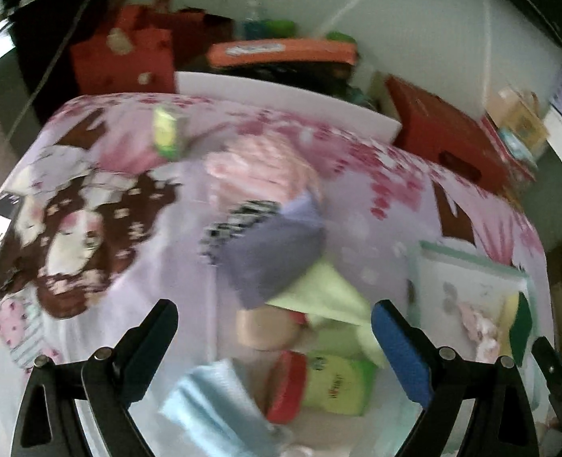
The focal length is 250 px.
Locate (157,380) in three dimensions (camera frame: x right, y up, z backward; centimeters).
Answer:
(-9.9, -12.3, -15.3)

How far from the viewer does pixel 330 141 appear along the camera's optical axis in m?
0.350

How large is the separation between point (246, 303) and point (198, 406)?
0.087 metres

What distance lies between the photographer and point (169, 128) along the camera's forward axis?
24.4cm

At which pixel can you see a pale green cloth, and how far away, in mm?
(322,293), 182 mm

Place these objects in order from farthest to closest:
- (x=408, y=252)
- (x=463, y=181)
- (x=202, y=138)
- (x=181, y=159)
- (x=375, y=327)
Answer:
(x=463, y=181)
(x=202, y=138)
(x=181, y=159)
(x=408, y=252)
(x=375, y=327)

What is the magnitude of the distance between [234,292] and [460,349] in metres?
0.265

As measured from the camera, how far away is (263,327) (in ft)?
0.598

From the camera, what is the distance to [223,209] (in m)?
0.246

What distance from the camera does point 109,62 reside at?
331mm

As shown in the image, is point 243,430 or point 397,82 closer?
point 243,430

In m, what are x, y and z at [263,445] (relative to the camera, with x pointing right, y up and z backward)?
(-0.010, -0.144, -0.117)

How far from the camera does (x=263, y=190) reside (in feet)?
0.825

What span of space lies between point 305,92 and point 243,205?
273 millimetres

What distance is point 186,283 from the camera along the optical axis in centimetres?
20.3

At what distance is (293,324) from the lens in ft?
0.616

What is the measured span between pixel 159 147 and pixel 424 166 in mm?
418

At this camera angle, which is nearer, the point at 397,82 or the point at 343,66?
the point at 343,66
